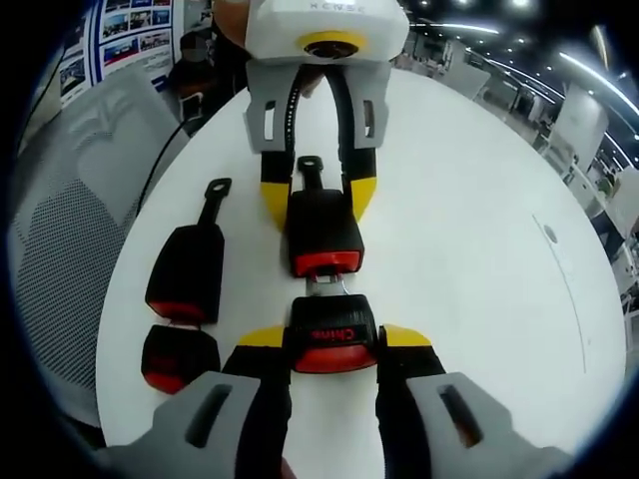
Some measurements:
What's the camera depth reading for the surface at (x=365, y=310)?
0.118 m
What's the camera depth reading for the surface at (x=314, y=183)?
0.187 m
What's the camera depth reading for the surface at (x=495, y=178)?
0.251 m
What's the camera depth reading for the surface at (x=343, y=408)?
0.098 m
